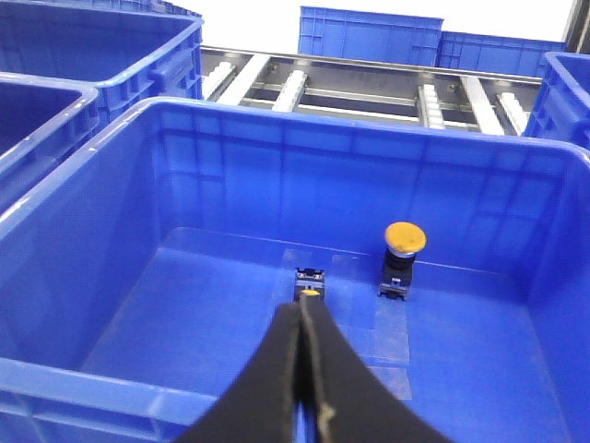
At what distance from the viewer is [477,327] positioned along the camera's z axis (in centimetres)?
43.0

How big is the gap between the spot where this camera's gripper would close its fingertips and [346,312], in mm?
332

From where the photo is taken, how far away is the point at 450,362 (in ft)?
1.314

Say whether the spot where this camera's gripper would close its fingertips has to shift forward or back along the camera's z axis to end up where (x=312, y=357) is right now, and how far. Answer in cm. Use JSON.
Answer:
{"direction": "back", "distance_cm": 3.0}

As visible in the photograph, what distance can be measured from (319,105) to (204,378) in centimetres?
75.6

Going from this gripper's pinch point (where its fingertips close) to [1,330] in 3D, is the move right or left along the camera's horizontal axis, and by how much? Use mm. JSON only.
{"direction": "left", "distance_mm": 191}

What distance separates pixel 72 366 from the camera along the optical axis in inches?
14.41

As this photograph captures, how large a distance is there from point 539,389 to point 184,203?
1.268 feet

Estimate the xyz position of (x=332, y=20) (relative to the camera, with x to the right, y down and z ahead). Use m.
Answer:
(0.084, -0.477, 1.135)

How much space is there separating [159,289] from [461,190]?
0.313 metres

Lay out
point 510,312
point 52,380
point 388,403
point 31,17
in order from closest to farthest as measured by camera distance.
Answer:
point 388,403
point 52,380
point 510,312
point 31,17

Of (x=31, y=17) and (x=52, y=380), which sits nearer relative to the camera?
(x=52, y=380)

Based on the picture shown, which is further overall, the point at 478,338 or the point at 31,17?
the point at 31,17

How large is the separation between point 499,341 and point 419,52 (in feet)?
2.926

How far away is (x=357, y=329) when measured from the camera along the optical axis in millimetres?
427

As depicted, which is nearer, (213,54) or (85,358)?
(85,358)

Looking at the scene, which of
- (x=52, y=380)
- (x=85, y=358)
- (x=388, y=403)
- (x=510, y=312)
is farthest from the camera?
(x=510, y=312)

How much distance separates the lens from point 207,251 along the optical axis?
1.633 ft

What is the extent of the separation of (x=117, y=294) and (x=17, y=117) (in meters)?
0.236

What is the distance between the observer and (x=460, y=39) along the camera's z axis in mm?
1280

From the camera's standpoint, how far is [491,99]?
96.1 cm

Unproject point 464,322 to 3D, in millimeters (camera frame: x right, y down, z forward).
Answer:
(158, 105, 433)

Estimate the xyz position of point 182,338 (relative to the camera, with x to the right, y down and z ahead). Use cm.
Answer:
(-10.6, 11.5, 41.5)

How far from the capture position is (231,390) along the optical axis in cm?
7.6

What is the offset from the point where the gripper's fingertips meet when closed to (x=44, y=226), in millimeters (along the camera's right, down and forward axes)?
(-177, -22, 200)

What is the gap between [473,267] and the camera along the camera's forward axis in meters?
0.487

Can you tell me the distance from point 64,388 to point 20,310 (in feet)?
0.426
